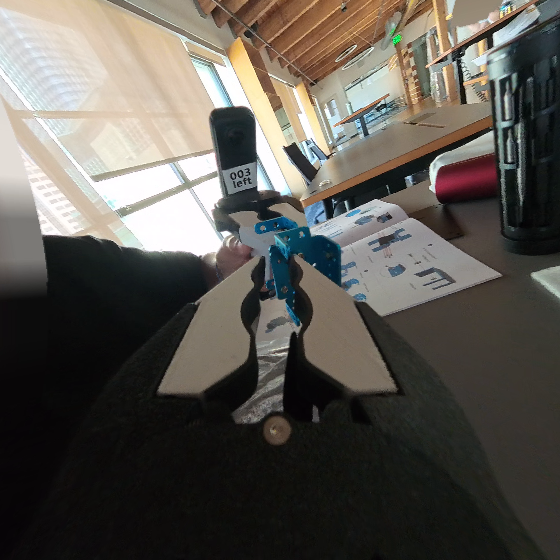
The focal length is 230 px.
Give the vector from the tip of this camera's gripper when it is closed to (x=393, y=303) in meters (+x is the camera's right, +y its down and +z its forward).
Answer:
(0.130, 0.042, 0.116)

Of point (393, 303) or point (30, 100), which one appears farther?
point (30, 100)

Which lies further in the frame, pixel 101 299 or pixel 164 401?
pixel 101 299

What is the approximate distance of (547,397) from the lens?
143 mm

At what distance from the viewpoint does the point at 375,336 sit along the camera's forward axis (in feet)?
0.260

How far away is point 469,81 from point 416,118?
70.51 inches

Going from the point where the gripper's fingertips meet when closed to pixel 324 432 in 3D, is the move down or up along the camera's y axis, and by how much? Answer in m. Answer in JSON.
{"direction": "down", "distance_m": 0.048}

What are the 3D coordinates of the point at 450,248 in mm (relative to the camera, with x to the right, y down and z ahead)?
(216, -40, 298)

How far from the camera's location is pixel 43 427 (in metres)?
0.233

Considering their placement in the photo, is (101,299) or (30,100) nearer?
(101,299)

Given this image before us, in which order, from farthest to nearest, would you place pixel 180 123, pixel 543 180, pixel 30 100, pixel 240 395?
pixel 180 123 > pixel 30 100 > pixel 543 180 > pixel 240 395

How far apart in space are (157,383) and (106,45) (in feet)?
10.432

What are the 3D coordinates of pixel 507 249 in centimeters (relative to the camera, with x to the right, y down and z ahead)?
(24.3, -3.3, 25.1)

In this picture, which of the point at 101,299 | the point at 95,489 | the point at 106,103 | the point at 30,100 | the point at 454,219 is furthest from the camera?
the point at 106,103

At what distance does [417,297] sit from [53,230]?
2029 mm

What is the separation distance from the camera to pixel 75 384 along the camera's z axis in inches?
10.48

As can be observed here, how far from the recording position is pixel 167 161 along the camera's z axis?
2.362m

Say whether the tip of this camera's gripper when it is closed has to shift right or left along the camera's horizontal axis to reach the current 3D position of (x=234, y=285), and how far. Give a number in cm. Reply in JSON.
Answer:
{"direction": "left", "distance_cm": 1.9}

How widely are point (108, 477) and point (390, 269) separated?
0.336 m

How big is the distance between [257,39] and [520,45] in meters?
6.217

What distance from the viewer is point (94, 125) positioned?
181.6 centimetres

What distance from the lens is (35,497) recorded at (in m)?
0.211

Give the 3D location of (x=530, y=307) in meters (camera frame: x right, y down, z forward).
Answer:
(0.205, 0.023, 0.192)

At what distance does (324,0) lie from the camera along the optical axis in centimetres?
445.6

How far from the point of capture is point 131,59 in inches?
87.15

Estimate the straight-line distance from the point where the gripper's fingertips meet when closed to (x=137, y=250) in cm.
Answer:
36.3
